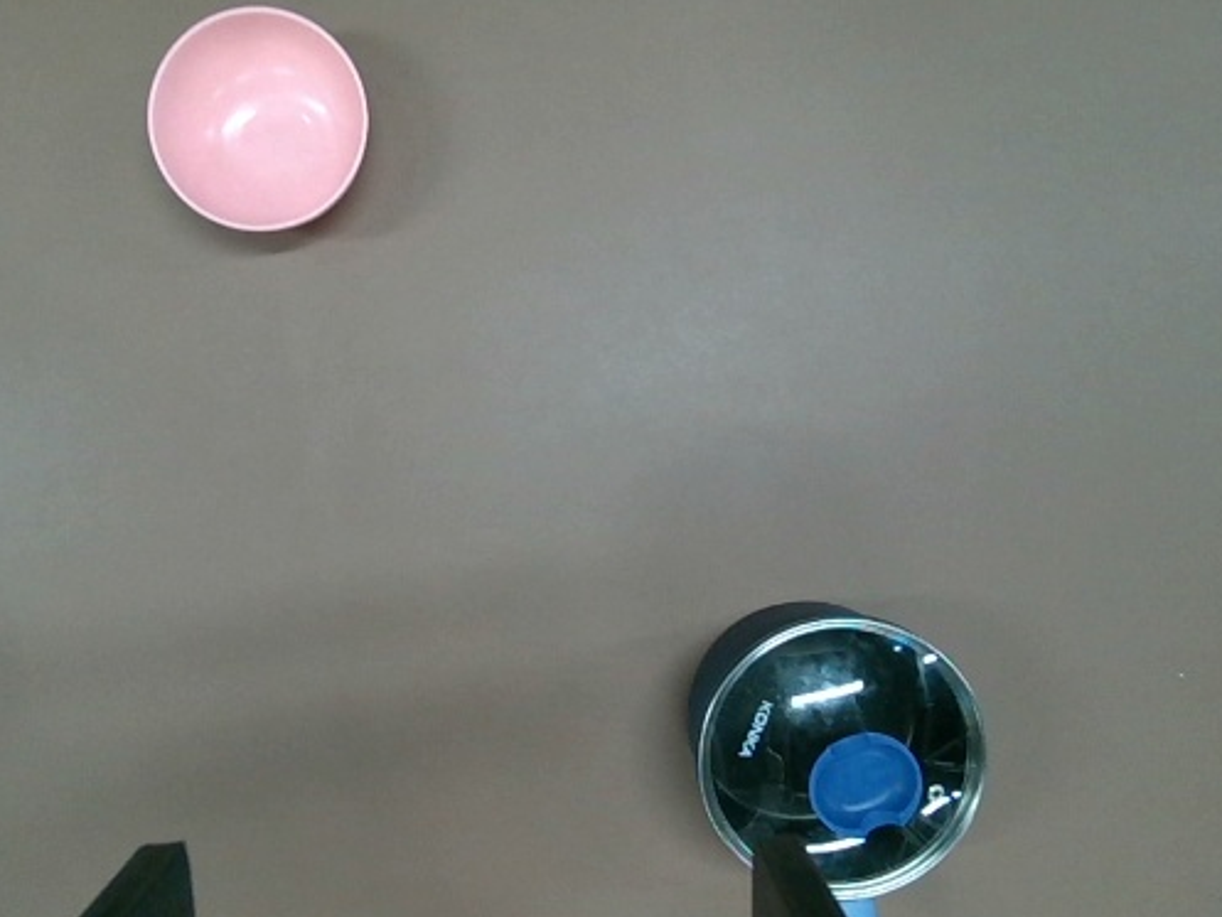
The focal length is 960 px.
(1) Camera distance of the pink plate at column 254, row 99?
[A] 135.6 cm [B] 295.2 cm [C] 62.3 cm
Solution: [C] 62.3 cm
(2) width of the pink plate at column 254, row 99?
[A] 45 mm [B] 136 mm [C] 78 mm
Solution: [B] 136 mm
